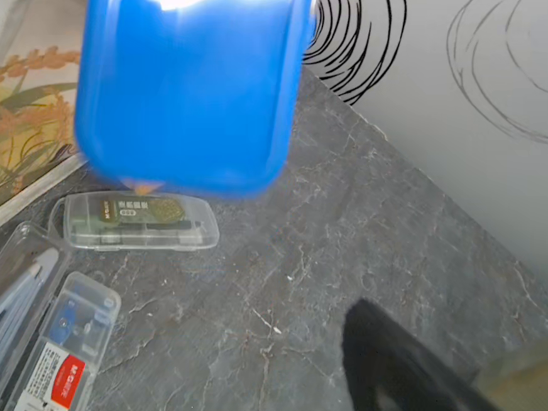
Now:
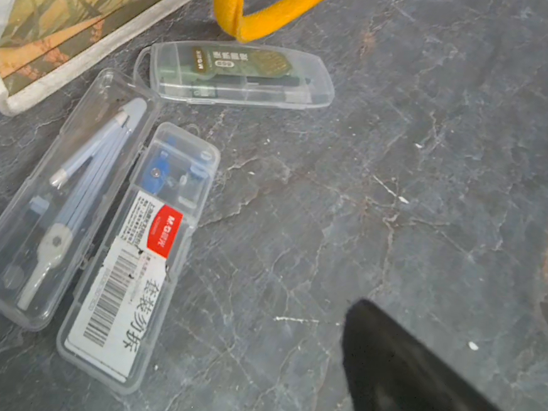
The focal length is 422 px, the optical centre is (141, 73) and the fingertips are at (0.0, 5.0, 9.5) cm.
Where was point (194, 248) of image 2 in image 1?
[95, 395]
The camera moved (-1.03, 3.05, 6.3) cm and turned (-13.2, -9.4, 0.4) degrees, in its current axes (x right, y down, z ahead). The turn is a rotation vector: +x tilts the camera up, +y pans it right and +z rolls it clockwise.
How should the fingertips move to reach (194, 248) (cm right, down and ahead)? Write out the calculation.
In image 1: (95, 395)
Lens distortion: small
With the camera's turn undone = (95, 395) rotated by (13.2, 9.4, -0.4) degrees = (168, 261)
Parallax in x = 168 - 194 = -26 px
Pixels from centre = 168 - 141 = 27 px
Depth = (focal length * move right - pixels from centre * move ahead) / parallax = (422 * (-1.03) - 27 * 6.3) / (-26) = (-434.66 - 170.1) / (-26) = -604.76 / (-26) = 23.3 cm
Right of the camera: about 2.9 cm
Down from the camera: about 9.0 cm
Offset = (right, down, depth) - fingertips = (2.9, 9.0, 23.3) - (0.0, 5.0, 9.5) = (2.9, 4.0, 13.8) cm
Between the fingers? no
